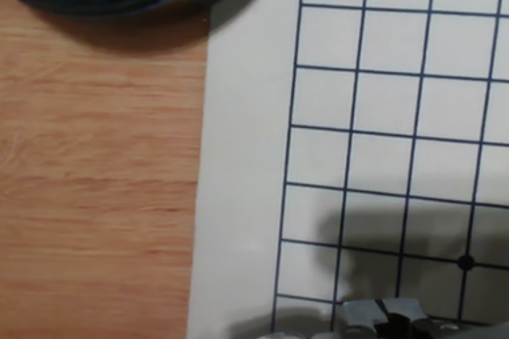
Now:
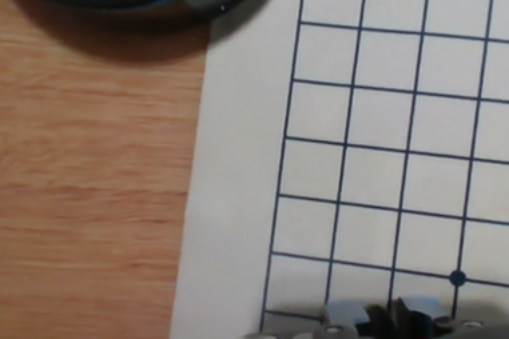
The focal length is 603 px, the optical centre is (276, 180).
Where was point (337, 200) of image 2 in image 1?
[344, 187]
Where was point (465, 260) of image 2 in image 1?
[474, 245]
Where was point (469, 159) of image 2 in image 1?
[479, 143]
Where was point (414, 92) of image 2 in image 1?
[421, 75]
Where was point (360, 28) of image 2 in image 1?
[363, 8]
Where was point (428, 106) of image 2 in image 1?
[436, 89]
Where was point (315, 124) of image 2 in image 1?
[320, 111]
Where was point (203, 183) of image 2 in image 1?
[212, 172]
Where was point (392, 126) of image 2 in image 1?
[398, 111]
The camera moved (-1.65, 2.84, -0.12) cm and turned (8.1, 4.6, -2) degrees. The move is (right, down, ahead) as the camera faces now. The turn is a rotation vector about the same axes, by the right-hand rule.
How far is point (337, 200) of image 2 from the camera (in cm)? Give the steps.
In image 1: (344, 187)
Lens distortion: small
With the camera's turn undone = (344, 187) rotated by (-8.1, -4.6, 2) degrees = (294, 274)
Shift in y = 274 - 200 = 74 px
Pixels from centre = 274 - 180 = 94 px
Depth = (focal length * move down - pixels from centre * move ahead) / shift = (603 * 2.84 - 94 * (-0.12)) / 74 = (1712.52 - (-11.28)) / 74 = 1723.8 / 74 = 23.3 cm
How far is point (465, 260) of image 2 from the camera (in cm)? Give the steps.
In image 1: (474, 245)
Lens distortion: small
With the camera's turn undone = (474, 245) rotated by (-8.1, -4.6, 2) degrees = (422, 337)
Shift in y = 337 - 260 = 77 px
Pixels from centre = 337 - 180 = 157 px
Depth = (focal length * move down - pixels from centre * move ahead) / shift = (603 * 2.84 - 157 * (-0.12)) / 77 = (1712.52 - (-18.84)) / 77 = 1731.36 / 77 = 22.5 cm
